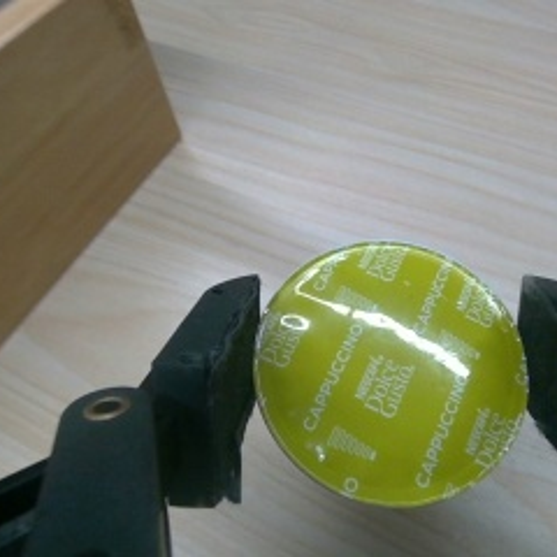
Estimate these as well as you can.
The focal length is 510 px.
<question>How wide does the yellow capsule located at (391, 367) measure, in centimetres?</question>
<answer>4.5 centimetres.</answer>
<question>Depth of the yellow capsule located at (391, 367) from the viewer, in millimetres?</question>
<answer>82 millimetres.</answer>
